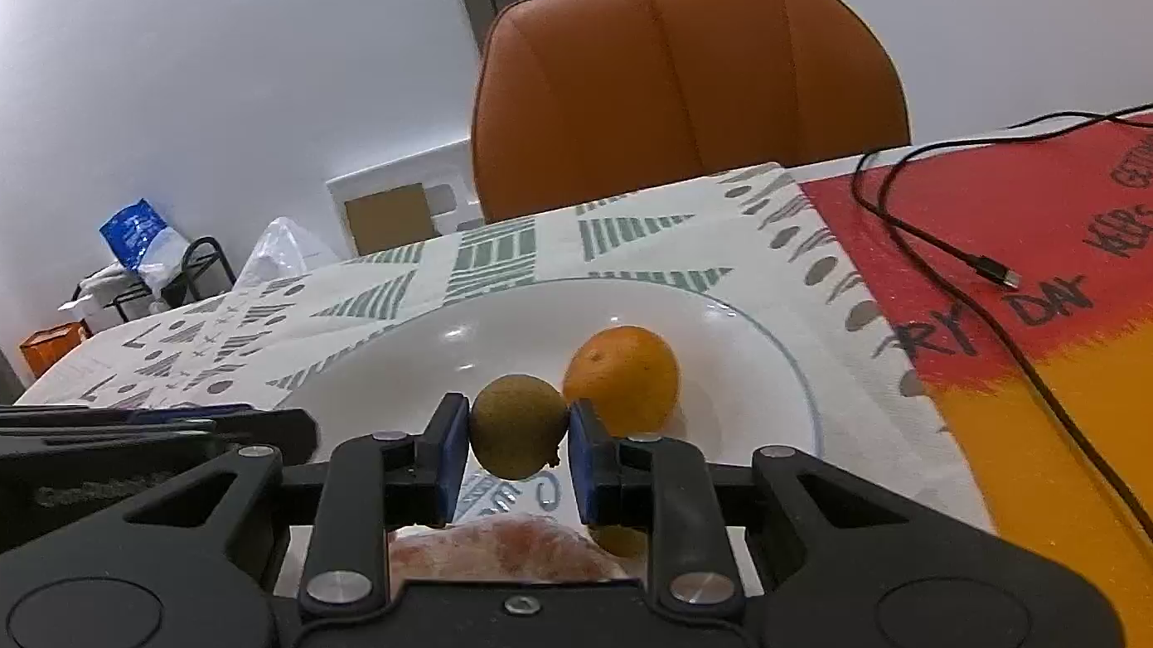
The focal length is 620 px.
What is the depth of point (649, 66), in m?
0.651
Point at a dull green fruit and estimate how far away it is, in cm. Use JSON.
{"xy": [520, 415], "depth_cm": 12.6}
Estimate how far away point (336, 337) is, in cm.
36.1
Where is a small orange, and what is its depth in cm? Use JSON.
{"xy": [627, 366], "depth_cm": 20.2}
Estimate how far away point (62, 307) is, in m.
1.723
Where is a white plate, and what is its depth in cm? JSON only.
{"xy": [746, 396], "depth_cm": 18.3}
